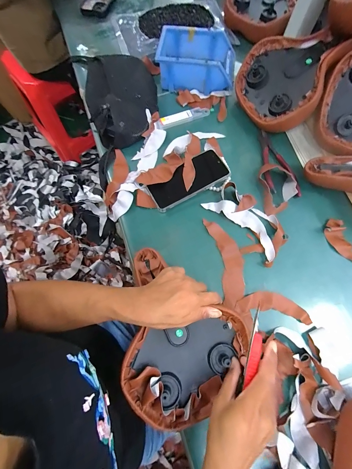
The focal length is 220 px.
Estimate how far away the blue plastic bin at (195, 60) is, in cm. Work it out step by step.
Edge pixels: (154, 58), (235, 58)
Real size across the line of sight ≈ 18.6 cm
Size in the image = 235 - 154 = 81 px
Depth = focal length × real size / size in the image = 220 × 18.6 / 81 = 50.5 cm
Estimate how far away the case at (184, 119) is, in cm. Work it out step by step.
Edge pixels: (159, 125), (209, 109)
Real size across the line of sight ≈ 12.0 cm
Size in the image = √((209 - 159)² + (125 - 109)²) = 52 px
Depth = focal length × real size / size in the image = 220 × 12.0 / 52 = 50.8 cm
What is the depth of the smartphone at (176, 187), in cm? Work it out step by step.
Edge pixels: (153, 200), (223, 161)
Real size across the line of sight ≈ 16.1 cm
Size in the image = √((223 - 153)² + (200 - 161)²) = 80 px
Depth = focal length × real size / size in the image = 220 × 16.1 / 80 = 44.3 cm
